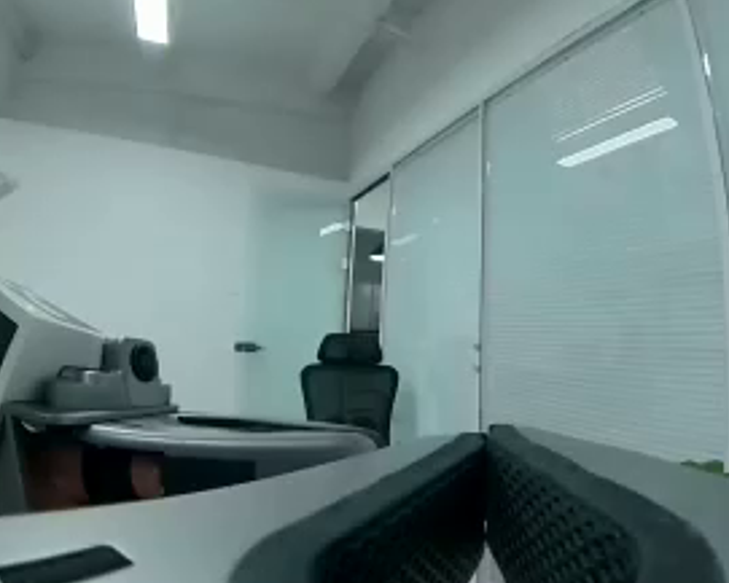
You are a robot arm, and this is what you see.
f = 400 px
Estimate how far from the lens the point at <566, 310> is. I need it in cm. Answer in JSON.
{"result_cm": 129}
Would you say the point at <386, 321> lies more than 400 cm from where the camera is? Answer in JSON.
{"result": false}
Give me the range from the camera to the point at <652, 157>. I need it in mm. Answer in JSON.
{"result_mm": 953}
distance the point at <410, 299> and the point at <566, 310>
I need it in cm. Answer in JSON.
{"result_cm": 120}
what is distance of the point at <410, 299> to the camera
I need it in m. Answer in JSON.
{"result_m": 2.41}
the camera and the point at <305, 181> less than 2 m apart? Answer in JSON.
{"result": false}
